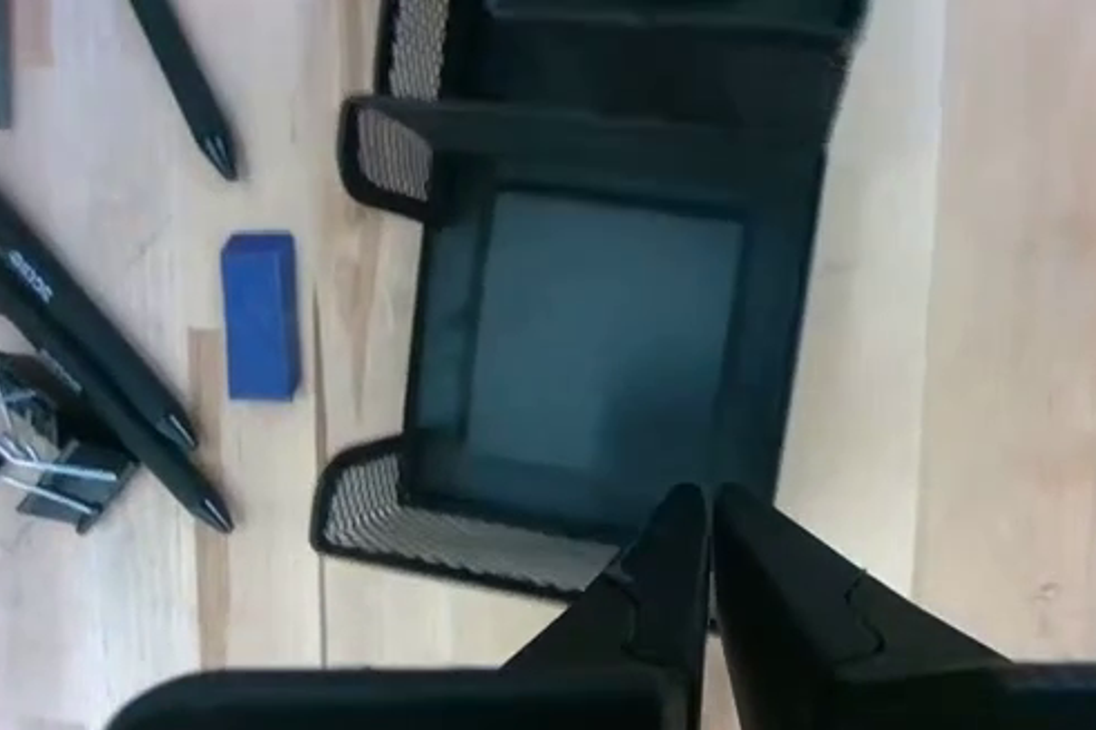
Q: Figure out the length of the eraser at (257, 255).
A: 50 millimetres.
Q: Determine whether the organizer at (590, 135) or the eraser at (257, 255) is closer to the camera.
A: The organizer.
Q: What's the length of the vector from the eraser at (257, 255) to the organizer at (590, 135)?
A: 110 millimetres.
